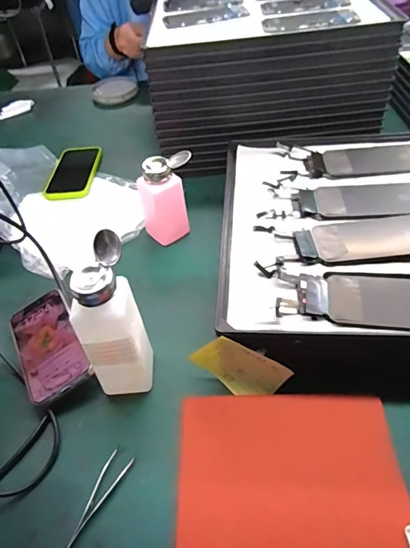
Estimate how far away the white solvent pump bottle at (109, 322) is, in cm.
41.6
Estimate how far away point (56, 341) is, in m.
0.500
